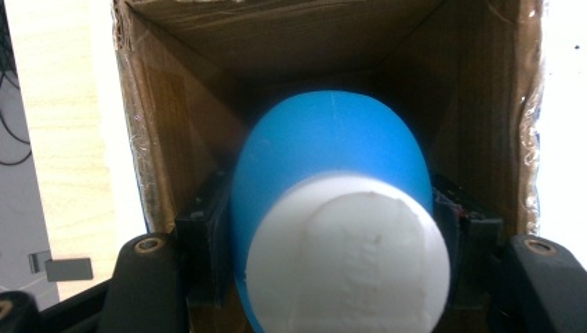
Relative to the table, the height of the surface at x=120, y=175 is 0 millimeters.
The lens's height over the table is 244 millimeters.
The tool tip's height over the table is 132 millimeters.
